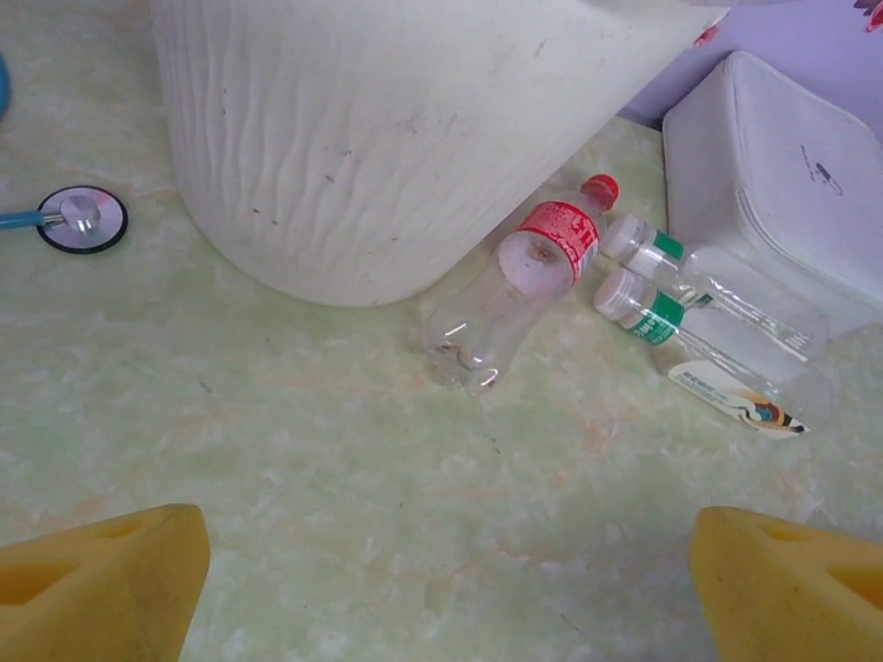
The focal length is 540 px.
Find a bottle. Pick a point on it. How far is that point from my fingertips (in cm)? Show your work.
Where the fingertips would meet: at (447, 500), depth ≈ 9.5 cm
Bottle: at (473, 334), depth ≈ 33.8 cm
Forward = object depth − fingertip depth = 33.8 − 9.5 = 24.3 cm
Right of the fingertips ≈ 1.9 cm
Down from the fingertips ≈ -2.7 cm
Straight-line distance = √(forward² + right² + down²) = √(24.3² + 1.9² + (-2.7)²) = 24.5 cm
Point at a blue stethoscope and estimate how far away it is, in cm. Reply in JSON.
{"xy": [80, 219], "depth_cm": 31.0}
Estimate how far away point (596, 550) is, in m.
0.372
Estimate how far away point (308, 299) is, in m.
0.351
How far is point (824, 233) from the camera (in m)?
0.484
